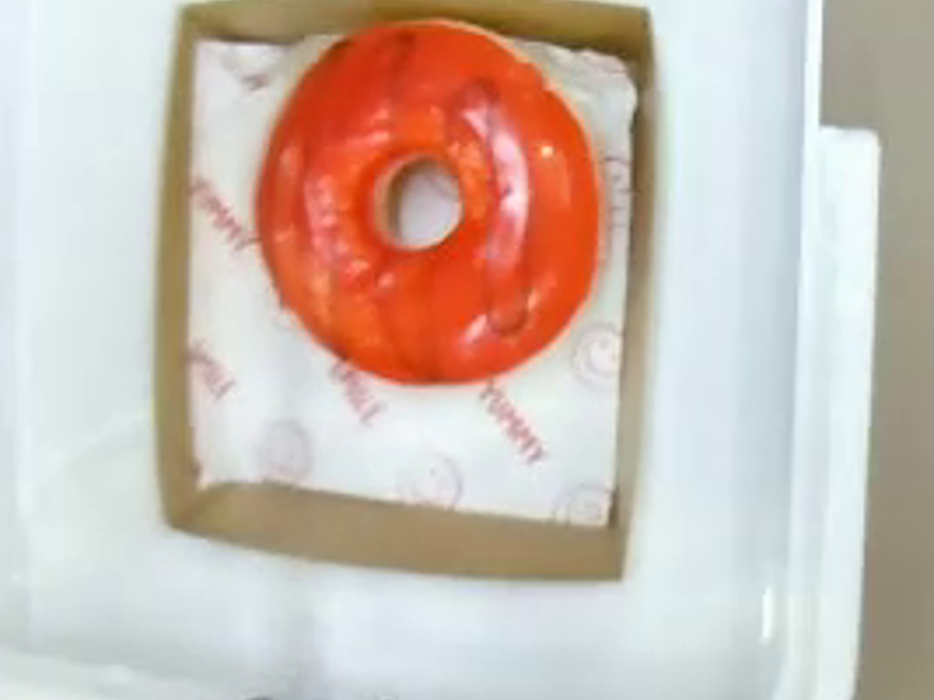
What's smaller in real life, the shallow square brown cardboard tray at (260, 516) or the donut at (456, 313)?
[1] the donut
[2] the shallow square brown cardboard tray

1

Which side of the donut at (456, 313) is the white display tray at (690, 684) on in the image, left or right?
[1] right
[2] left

1

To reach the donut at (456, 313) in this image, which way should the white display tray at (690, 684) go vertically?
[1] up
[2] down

1

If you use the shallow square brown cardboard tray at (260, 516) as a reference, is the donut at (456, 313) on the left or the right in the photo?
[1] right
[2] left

1

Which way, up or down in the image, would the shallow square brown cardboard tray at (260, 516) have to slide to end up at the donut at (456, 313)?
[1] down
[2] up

2

